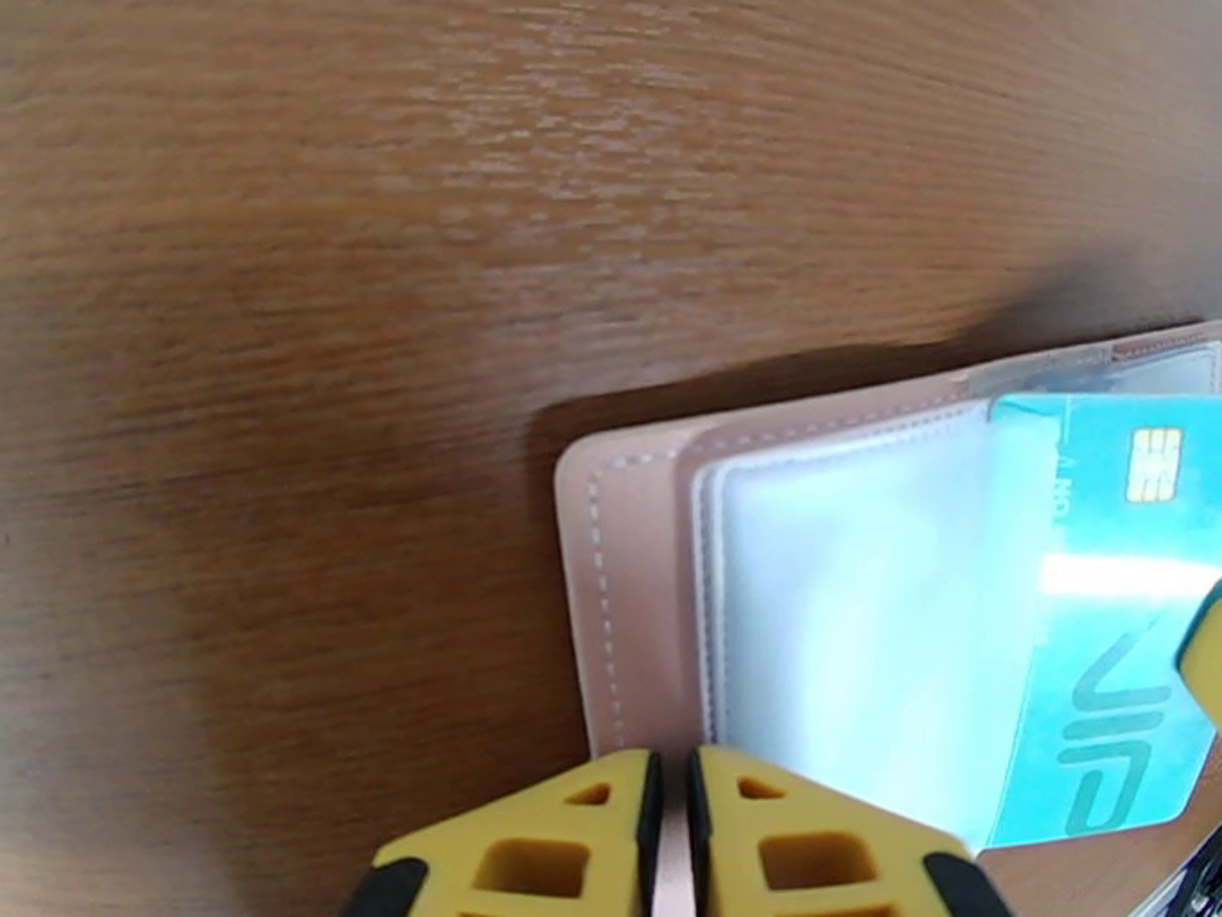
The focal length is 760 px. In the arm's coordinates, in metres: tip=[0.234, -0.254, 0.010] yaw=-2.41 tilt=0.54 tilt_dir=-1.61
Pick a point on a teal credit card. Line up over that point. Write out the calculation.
Teal credit card: pixel (1131, 580)
Spot straight below the gripper: (694, 752)
Gap right in the picture ~ 0.060 m
Gap up in the picture ~ 0.022 m
Picture right, in the arm's axes = (cos(yaw), sin(yaw)) = (cos(-2.41), sin(-2.41)) = (-0.744, -0.668)
Picture up, in the arm's axes = (-sin(yaw), cos(yaw)) = (0.668, -0.744)
Move = gap right * picture right + gap up * picture up = 0.060 * (-0.744, -0.668) + 0.022 * (0.668, -0.744) = (-0.030, -0.056) m
Goal = tip + move = (0.234, -0.254) + (-0.030, -0.056) = (0.204, -0.310) m
Distance to move = sqrt((-0.030)**2 + (-0.056)**2) = 0.064 m
Already lined up (within 0.02 m)? 0.064 >= 0.02, so no
